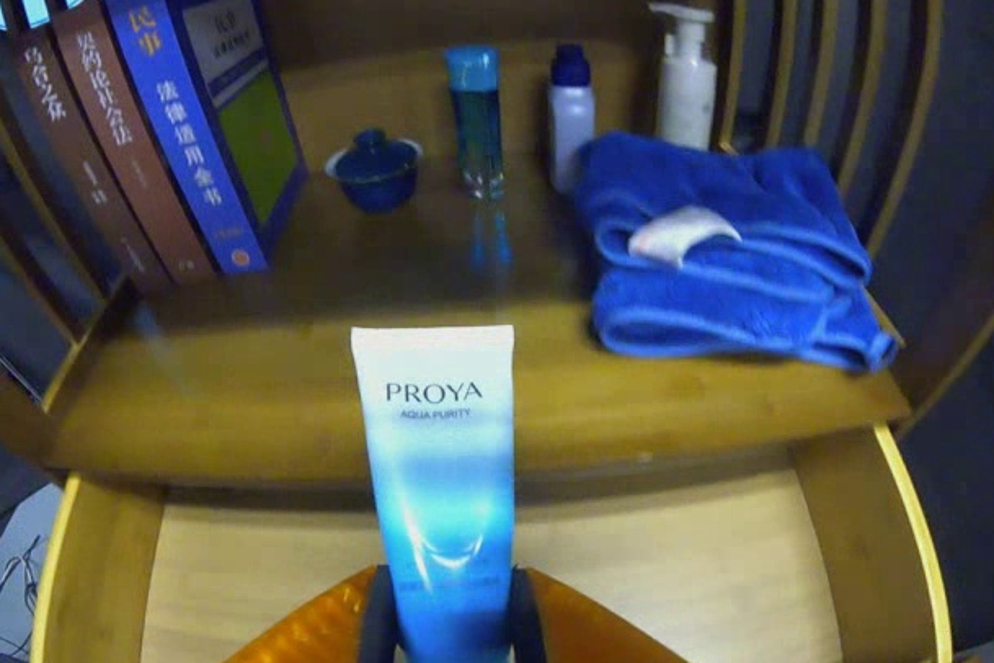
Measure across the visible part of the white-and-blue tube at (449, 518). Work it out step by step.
True size ≈ 3.4 cm
Edges: (377, 520), (515, 518)
Size in the image = √((515 − 377)² + (520 − 518)²) = 138 px
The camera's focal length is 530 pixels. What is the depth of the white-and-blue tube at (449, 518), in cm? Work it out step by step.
Distance = focal length × true size / size in the image = 530 × 3.4 / 138 = 13.1 cm
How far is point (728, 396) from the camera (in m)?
0.253
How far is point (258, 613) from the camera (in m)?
0.308
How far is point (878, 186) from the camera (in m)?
0.218
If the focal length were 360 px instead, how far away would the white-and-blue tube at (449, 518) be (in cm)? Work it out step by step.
Distance = focal length × true size / size in the image = 360 × 3.4 / 138 = 8.9 cm
